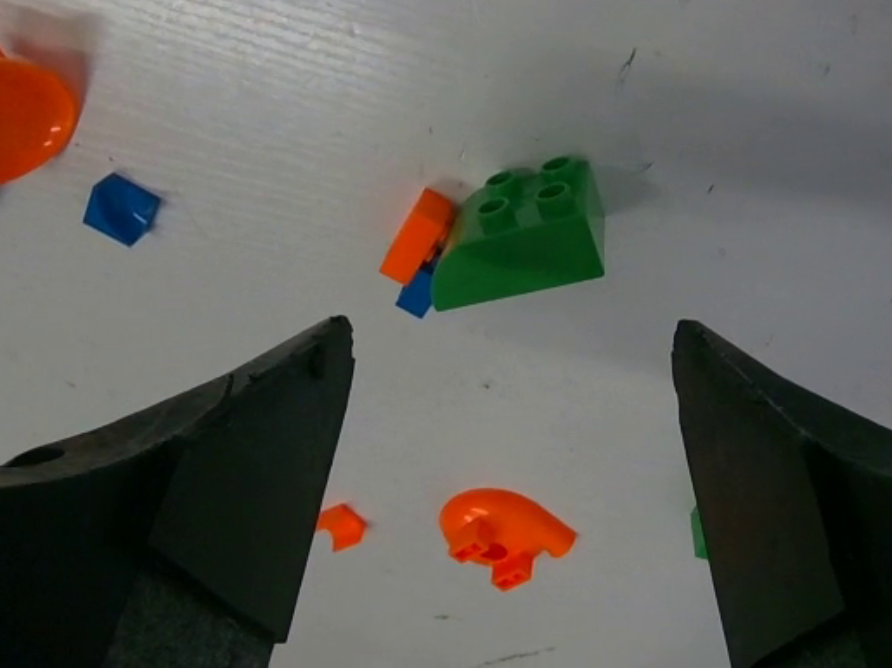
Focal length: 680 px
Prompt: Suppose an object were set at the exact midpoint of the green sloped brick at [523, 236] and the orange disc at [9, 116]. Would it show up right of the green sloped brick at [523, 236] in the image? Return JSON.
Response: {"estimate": "no"}

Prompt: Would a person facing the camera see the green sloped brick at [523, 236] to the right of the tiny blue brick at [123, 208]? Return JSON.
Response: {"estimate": "no"}

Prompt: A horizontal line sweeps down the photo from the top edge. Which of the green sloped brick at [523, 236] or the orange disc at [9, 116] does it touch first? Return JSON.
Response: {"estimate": "the orange disc"}

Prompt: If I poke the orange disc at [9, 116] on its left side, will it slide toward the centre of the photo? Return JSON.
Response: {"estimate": "yes"}

